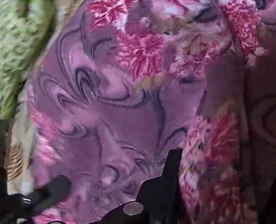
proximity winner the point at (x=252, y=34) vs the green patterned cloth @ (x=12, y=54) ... The point at (x=252, y=34).
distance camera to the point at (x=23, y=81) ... 819 millimetres.
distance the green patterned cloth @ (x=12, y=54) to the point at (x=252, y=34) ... 738 millimetres.
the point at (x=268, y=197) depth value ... 77 millimetres.
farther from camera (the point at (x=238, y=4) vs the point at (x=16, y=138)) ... The point at (x=16, y=138).
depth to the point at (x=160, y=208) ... 79 millimetres.
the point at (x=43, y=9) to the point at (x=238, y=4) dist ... 661 millimetres.
